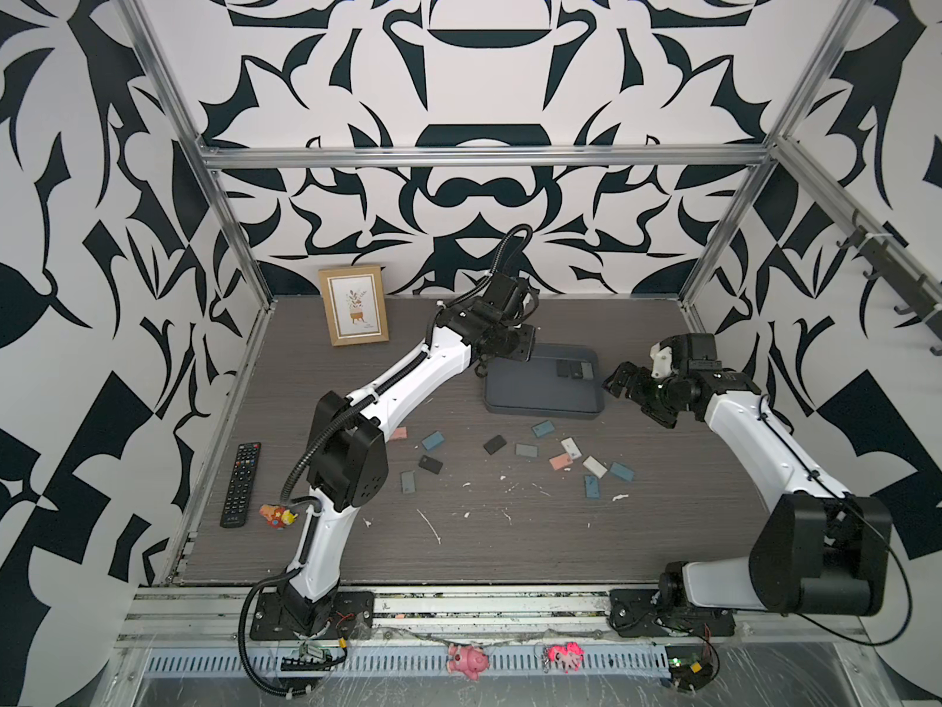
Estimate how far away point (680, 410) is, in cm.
71.9
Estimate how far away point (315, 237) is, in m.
1.113
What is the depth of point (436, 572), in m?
0.803
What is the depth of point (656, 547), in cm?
83.5
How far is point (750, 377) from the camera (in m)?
1.022
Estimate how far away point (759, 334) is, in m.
0.994
